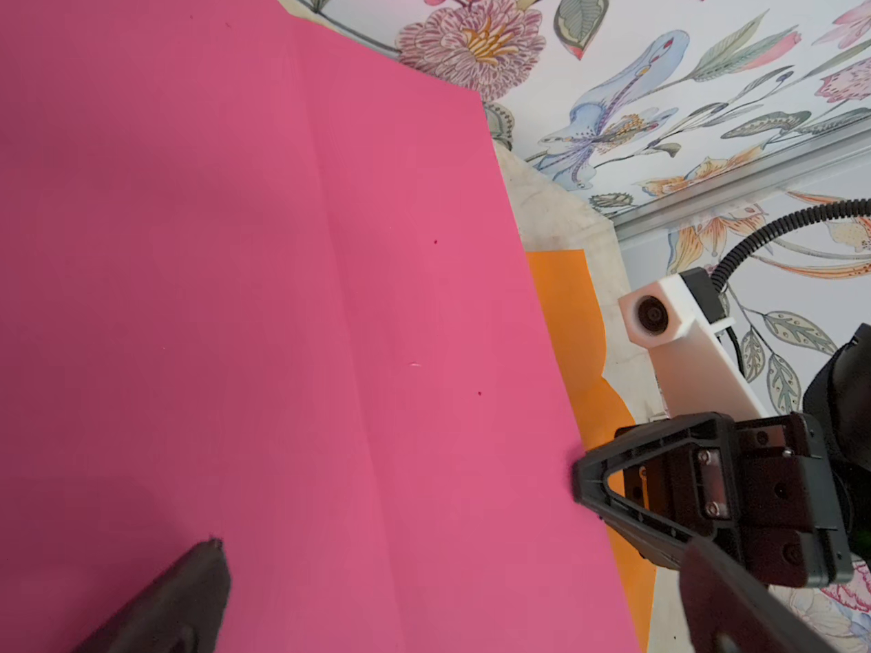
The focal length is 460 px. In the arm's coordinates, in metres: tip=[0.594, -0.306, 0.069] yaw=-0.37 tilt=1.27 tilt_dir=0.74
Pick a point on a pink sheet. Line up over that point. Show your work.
Pink sheet: pixel (183, 318)
Going straight down, the gripper lands at: (316, 576)
Error right in the picture ≈ -0.048 m
Error up in the picture ≈ 0.048 m
Picture right, in the arm's axes = (cos(yaw), sin(yaw)) = (cos(-0.37), sin(-0.37)) = (0.932, -0.362)
Picture up, in the arm's axes = (-sin(yaw), cos(yaw)) = (0.362, 0.932)
Move = error right × picture right + error up × picture up = -0.048 × (0.932, -0.362) + 0.048 × (0.362, 0.932) = (-0.027, 0.062) m
New position = tip + move = (0.594, -0.306) + (-0.027, 0.062) = (0.567, -0.244) m
Length of the move = √((-0.027)² + 0.062²) = 0.068 m
Already lined up (within 0.02 m)? 0.068 ≥ 0.02, so no
